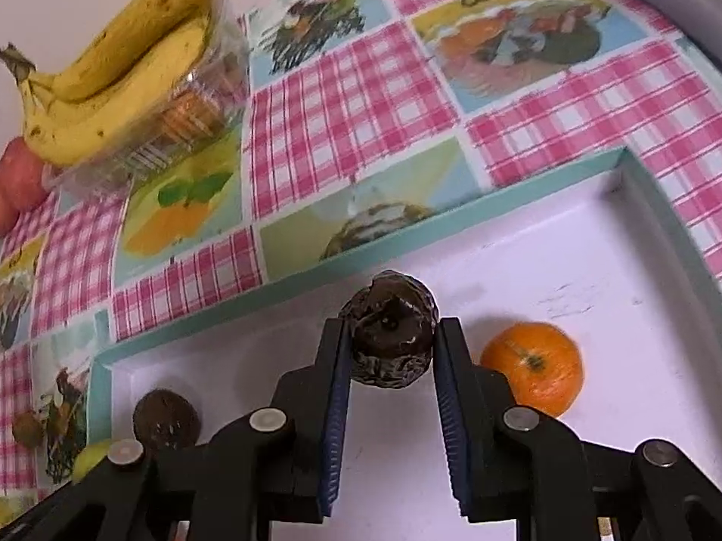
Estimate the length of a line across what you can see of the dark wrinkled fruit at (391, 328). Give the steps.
True size ≈ 3.2 cm
Endpoints: (382, 273), (401, 388)
Apparent size = √((401 - 382)² + (388 - 273)²) = 117 px
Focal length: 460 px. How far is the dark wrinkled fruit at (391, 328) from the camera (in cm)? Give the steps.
Distance from the camera = focal length · true size / apparent size = 460 · 3.2 / 117 = 12.6 cm
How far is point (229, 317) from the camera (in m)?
0.20
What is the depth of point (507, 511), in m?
0.06
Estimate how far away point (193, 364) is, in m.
0.21
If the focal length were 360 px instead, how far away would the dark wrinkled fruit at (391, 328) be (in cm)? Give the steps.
Distance from the camera = focal length · true size / apparent size = 360 · 3.2 / 117 = 9.8 cm
